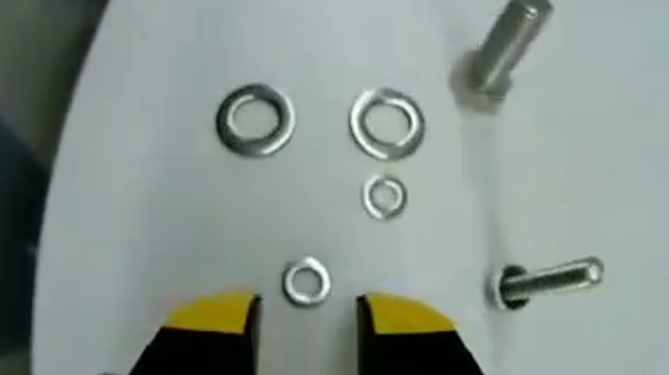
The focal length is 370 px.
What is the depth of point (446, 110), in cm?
17.1
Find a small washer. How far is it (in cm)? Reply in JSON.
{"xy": [307, 279], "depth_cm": 13.8}
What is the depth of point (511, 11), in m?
0.13
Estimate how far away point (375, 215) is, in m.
0.15
